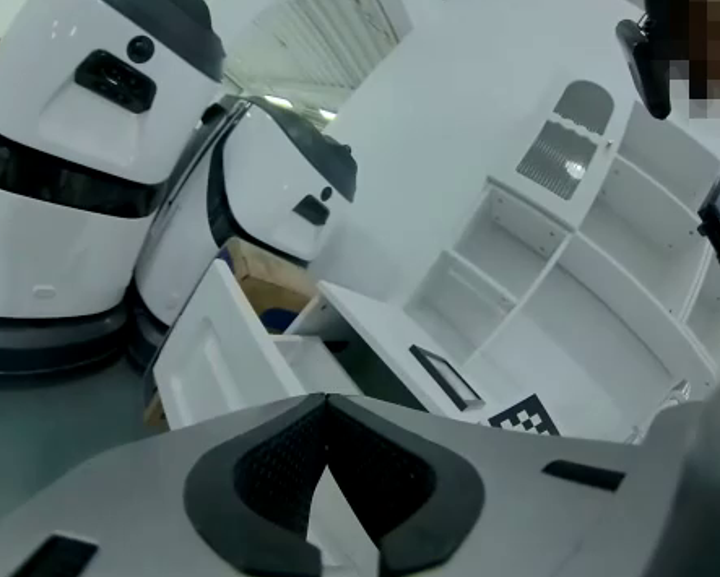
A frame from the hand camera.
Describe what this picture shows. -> A tilted view over a dark gripper shows white shelving with an open drawer or door, and two large white and black machines standing to the left.
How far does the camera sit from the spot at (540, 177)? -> approx. 59.6 cm
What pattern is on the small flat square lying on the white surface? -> It has a black and white checkered pattern.
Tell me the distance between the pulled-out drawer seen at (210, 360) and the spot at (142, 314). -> approx. 70.7 cm
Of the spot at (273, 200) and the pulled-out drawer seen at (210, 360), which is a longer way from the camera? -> the spot at (273, 200)
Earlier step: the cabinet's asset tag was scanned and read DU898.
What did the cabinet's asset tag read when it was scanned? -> The asset tag read DU898.
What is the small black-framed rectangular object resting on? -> The white furniture's top
